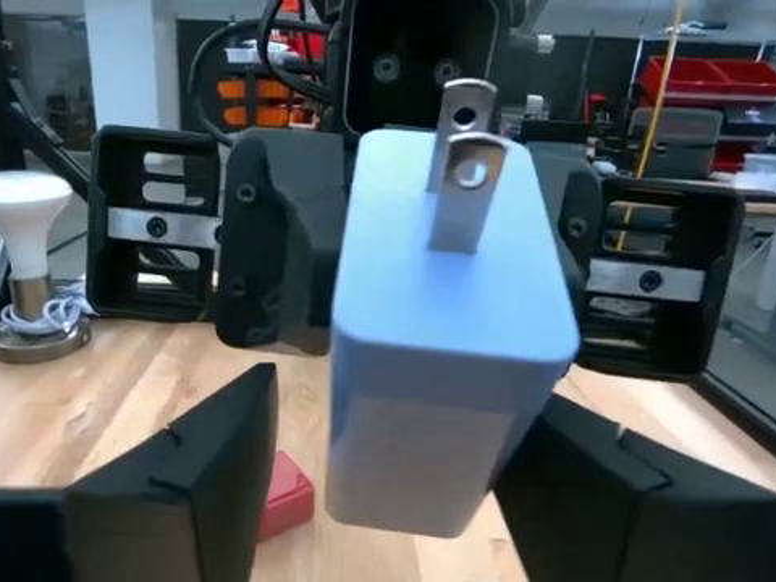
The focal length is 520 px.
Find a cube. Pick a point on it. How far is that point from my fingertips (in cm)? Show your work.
Where the fingertips would meet: at (373, 383), depth: about 10.9 cm
Cube: at (451, 307), depth: about 6.4 cm
Forward = object depth - fingertip depth = 6.4 - 10.9 = -4.5 cm
Right of the fingertips: about 0.5 cm
Down from the fingertips: about -1.7 cm
Total distance = sqrt(forward^2 + right^2 + down^2) = sqrt((-4.5)^2 + 0.5^2 + (-1.7)^2) = 4.8 cm
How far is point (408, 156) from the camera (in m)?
0.082
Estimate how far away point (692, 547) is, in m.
0.050
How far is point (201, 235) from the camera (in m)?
0.157
